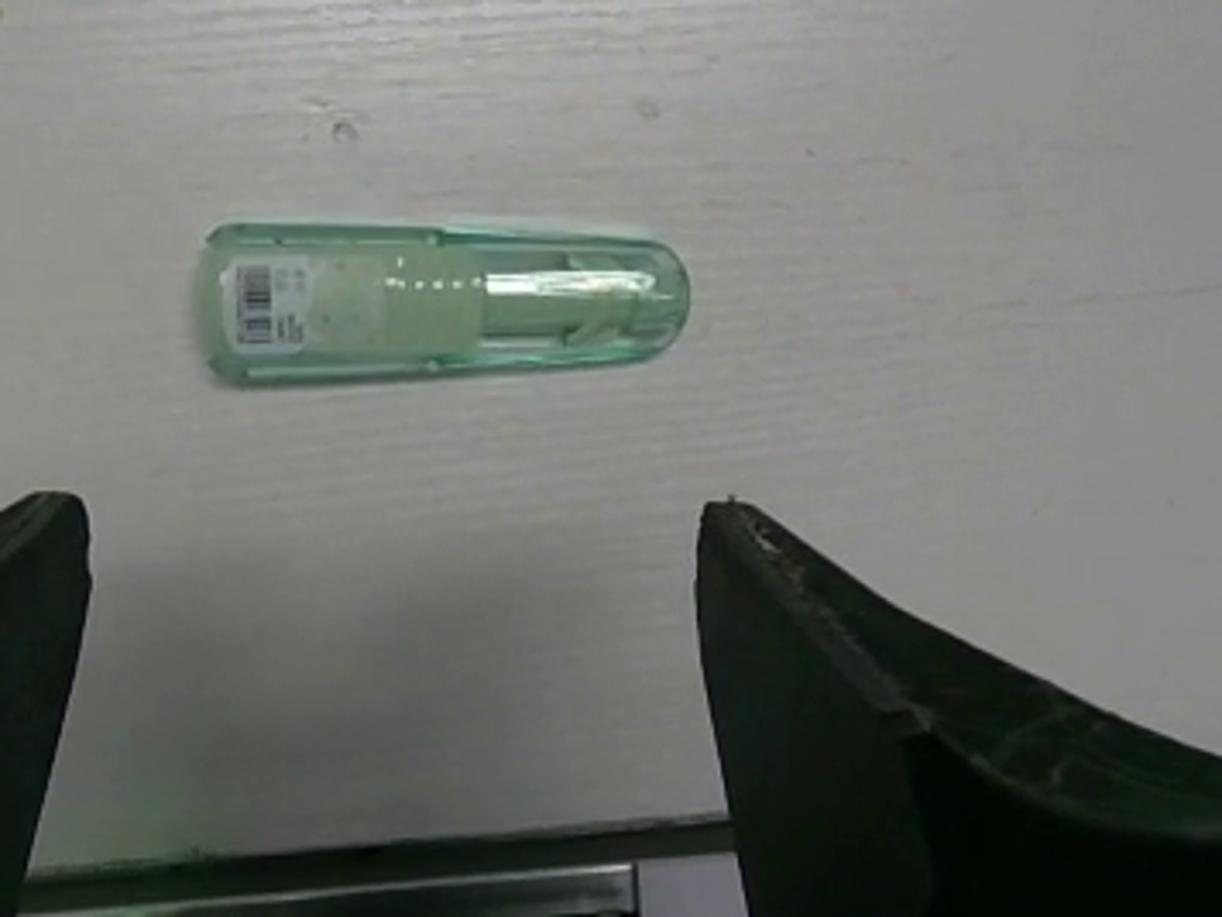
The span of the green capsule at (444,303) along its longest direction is 9cm.
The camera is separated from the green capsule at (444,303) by 23cm.
